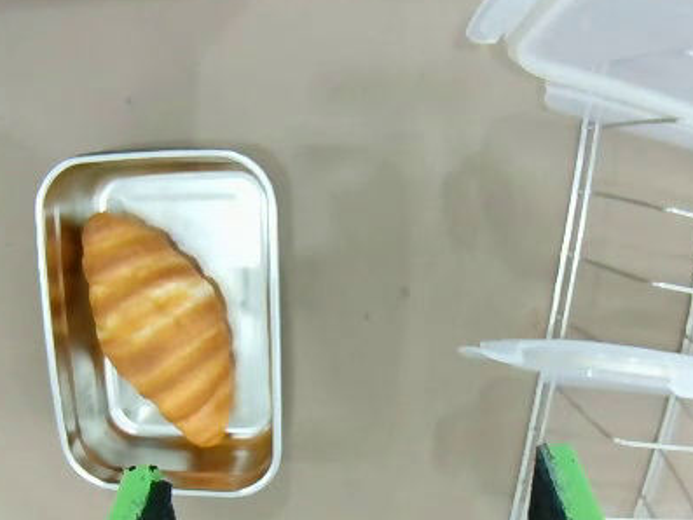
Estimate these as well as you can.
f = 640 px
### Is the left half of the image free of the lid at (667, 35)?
yes

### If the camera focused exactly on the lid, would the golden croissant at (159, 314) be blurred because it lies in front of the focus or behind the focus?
behind the focus

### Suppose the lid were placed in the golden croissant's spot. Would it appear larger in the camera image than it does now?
no

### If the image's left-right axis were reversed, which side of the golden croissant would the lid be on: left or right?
left

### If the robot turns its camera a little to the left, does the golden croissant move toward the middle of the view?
yes

